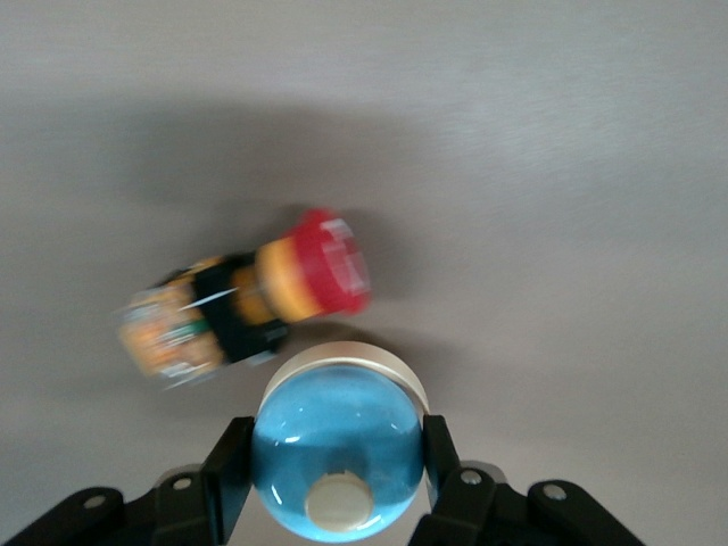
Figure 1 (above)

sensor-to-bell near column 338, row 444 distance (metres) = 0.128
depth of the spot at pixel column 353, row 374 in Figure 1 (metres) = 0.139
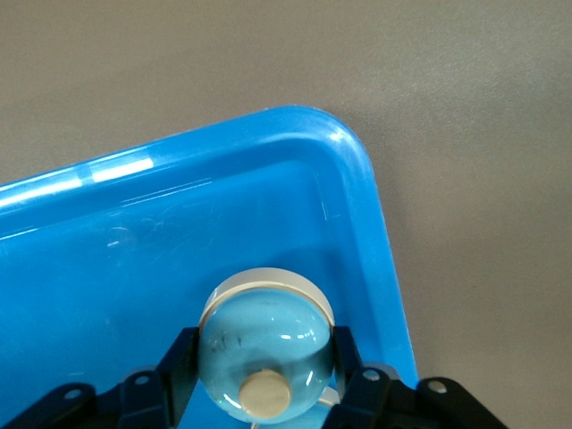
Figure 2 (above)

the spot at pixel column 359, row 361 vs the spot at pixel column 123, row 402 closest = spot at pixel column 123, row 402
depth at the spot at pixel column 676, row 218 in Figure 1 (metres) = 0.164
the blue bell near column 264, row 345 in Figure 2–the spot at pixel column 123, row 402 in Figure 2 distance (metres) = 0.049
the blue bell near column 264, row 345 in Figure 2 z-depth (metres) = 0.128
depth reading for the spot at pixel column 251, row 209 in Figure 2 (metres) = 0.187
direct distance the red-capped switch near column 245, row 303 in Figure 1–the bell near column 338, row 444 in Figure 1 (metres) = 0.054
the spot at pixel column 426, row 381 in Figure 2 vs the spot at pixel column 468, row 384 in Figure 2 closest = spot at pixel column 426, row 381 in Figure 2
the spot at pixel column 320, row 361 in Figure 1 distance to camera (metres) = 0.147
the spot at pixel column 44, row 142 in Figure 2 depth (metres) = 0.187
